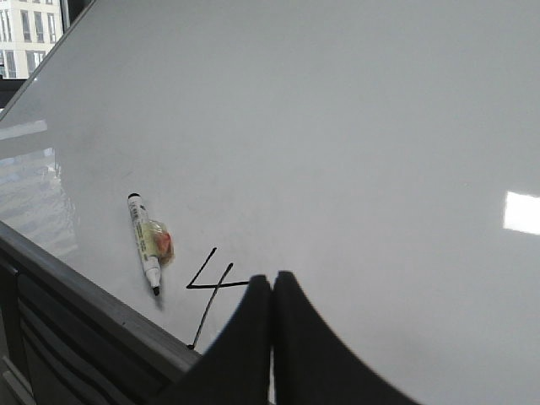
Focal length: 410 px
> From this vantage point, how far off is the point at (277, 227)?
About 381 millimetres.
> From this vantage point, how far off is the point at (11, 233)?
About 581 millimetres.
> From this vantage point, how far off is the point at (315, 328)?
About 84 millimetres.
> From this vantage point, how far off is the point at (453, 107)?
About 345 millimetres.
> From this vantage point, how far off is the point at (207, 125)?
About 489 millimetres.
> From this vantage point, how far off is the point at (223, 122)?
About 479 millimetres.
